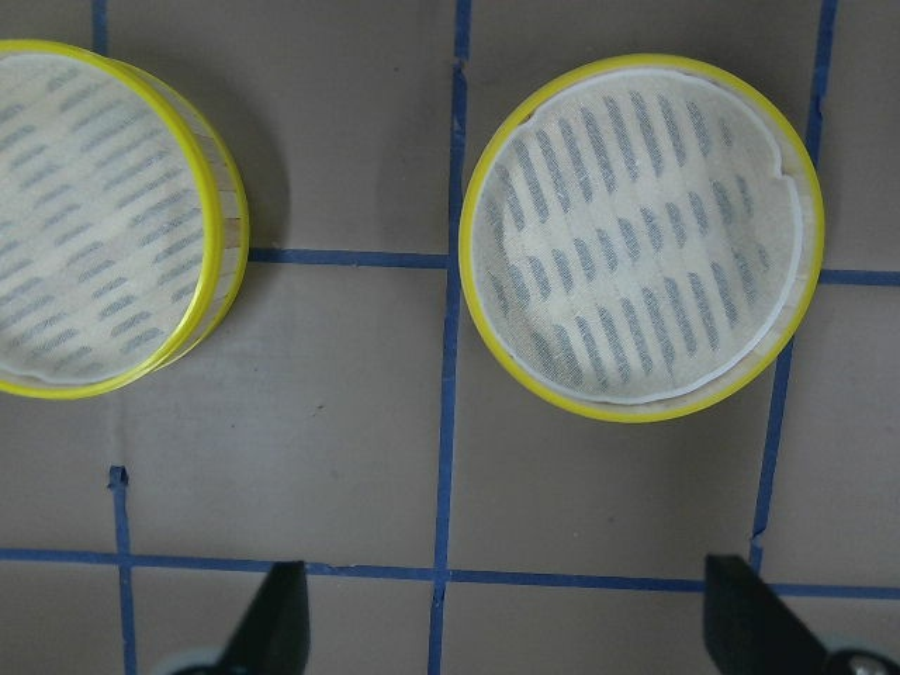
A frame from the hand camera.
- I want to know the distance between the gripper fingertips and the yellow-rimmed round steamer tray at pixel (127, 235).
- 37.8 cm
